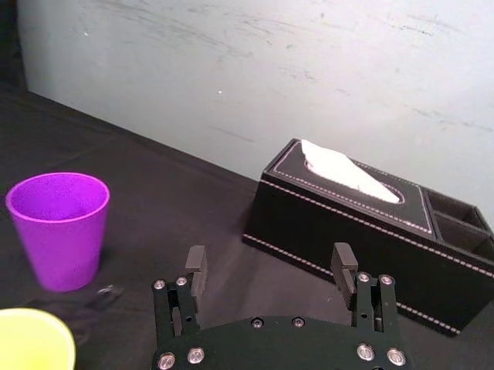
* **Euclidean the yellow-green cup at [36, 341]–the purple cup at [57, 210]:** 13.3 centimetres.
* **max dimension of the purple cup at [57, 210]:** 9.3 centimetres.
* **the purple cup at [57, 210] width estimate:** 6.0 centimetres.
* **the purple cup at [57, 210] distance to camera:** 25.5 centimetres.
